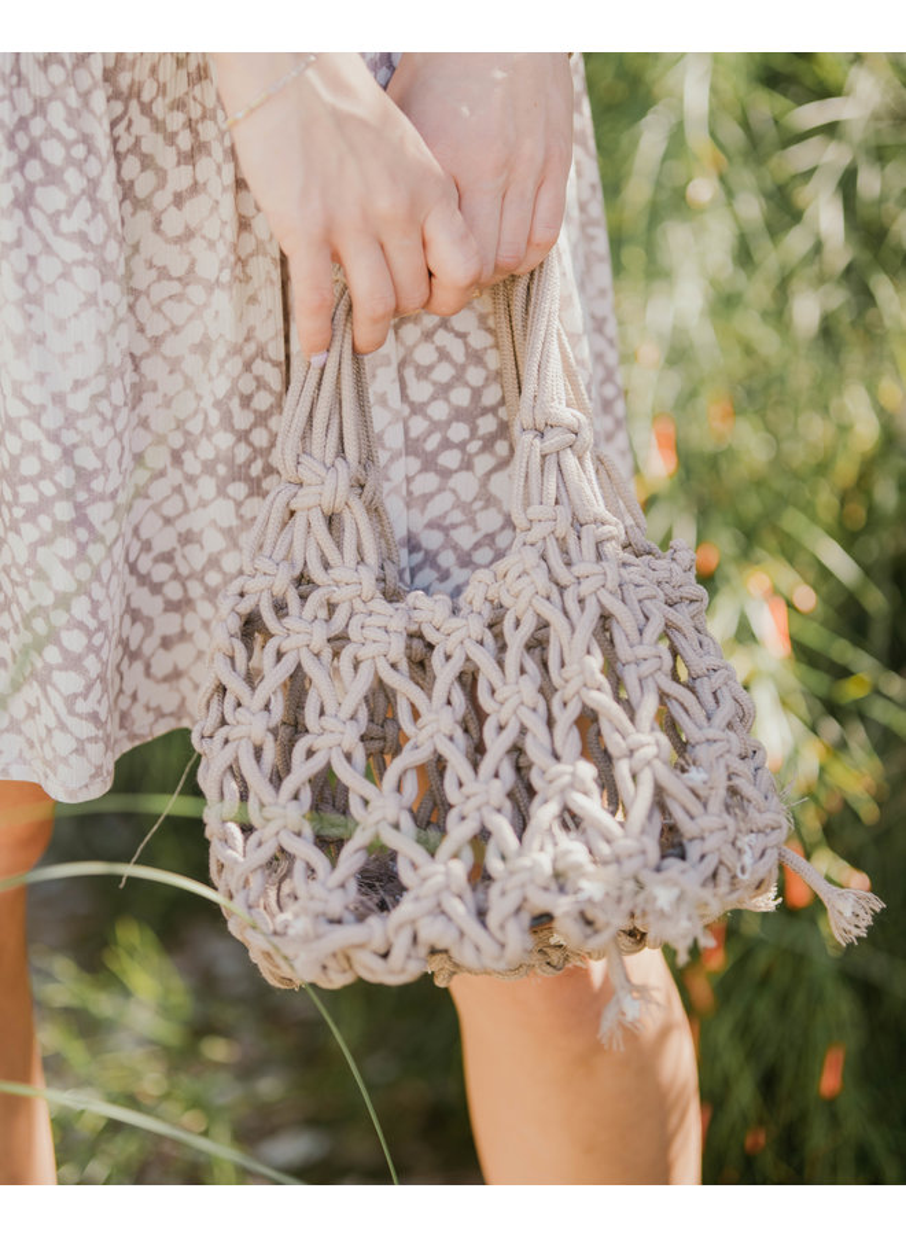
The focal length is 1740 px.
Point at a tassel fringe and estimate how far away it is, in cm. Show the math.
Location: (623, 1003)
Opposite edges: (617, 1049), (618, 948)
Size in the image = sqrt((618 - 617)^2 + (1049 - 948)^2) = 101 px
True size ≈ 4.5 cm
Distance from the camera = focal length * true size / size in the image = 1740 * 4.5 / 101 = 77.5 cm
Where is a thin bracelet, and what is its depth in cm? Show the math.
Location: (272, 89)
Opposite edges: (227, 125), (317, 54)
Size in the image = sqrt((317 - 227)^2 + (125 - 54)^2) = 115 px
True size ≈ 5.4 cm
Distance from the camera = focal length * true size / size in the image = 1740 * 5.4 / 115 = 81.7 cm
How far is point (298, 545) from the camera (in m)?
0.84
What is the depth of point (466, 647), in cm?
81.2
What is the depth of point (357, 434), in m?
0.86
